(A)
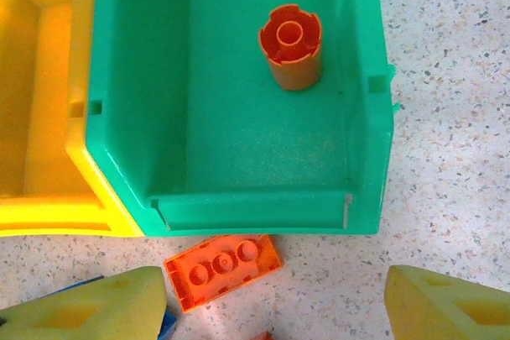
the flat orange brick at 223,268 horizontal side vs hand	left
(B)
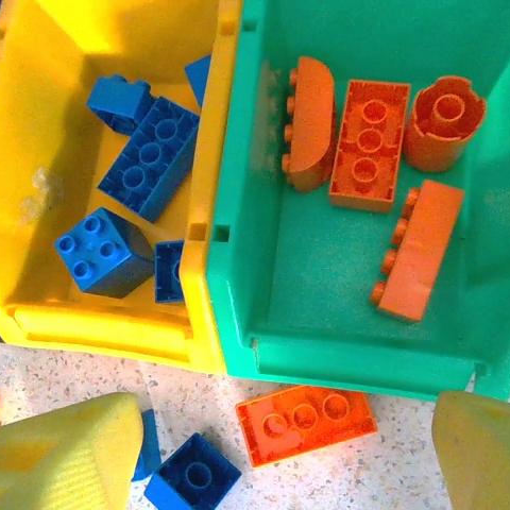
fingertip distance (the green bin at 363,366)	9 centimetres
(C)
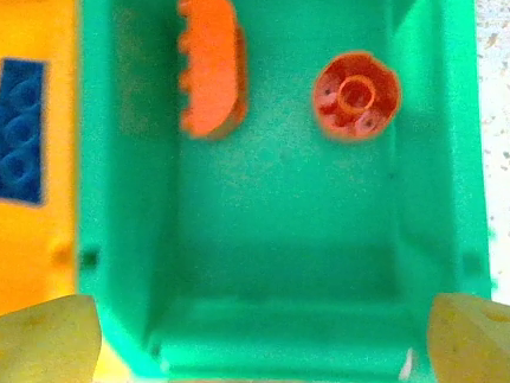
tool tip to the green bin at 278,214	12 centimetres
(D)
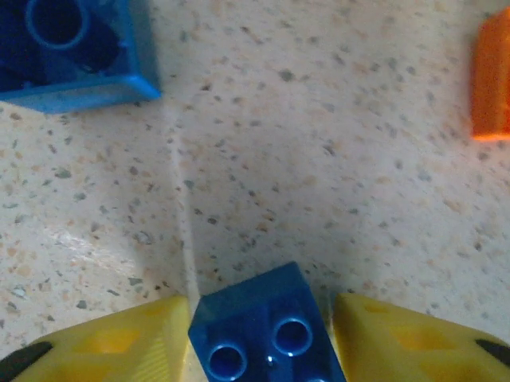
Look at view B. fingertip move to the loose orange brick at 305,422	1 centimetre to the right, 9 centimetres down, 8 centimetres forward
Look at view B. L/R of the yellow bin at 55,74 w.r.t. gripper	left
